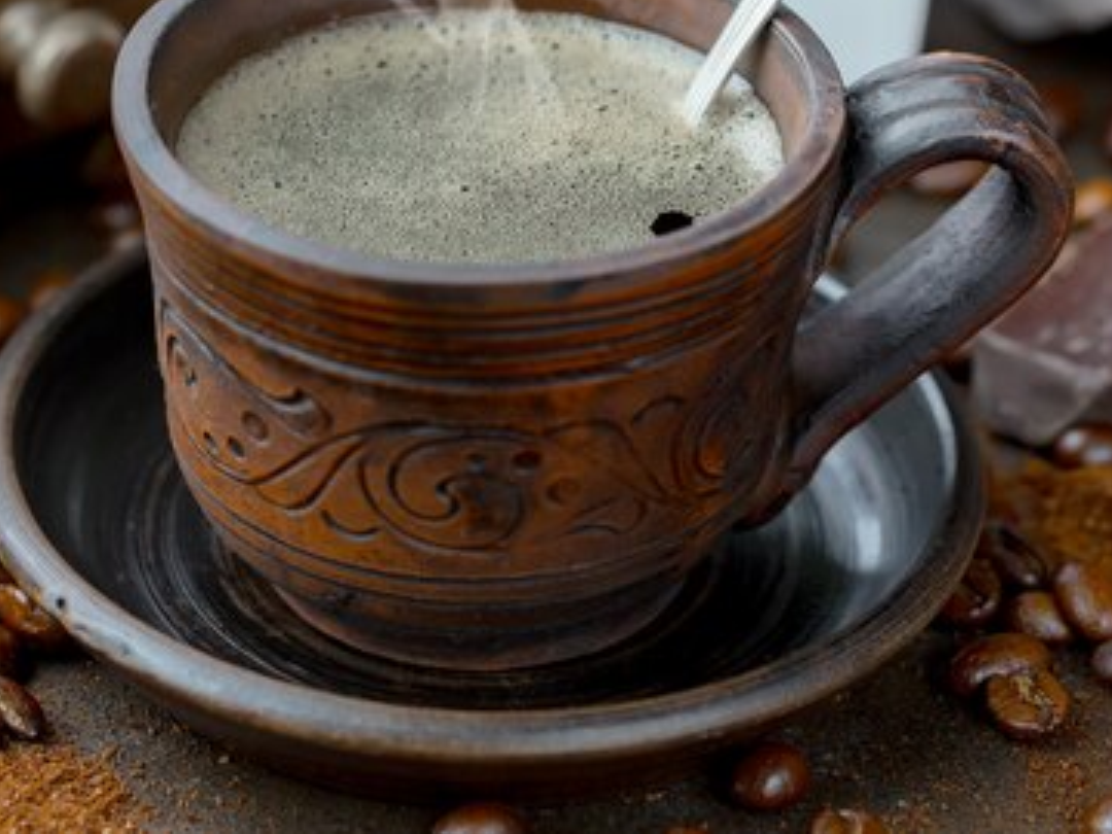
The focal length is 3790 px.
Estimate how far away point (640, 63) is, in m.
0.564
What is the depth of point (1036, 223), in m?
0.533
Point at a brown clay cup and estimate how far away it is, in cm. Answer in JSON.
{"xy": [551, 366], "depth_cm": 50.4}
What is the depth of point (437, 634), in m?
0.544
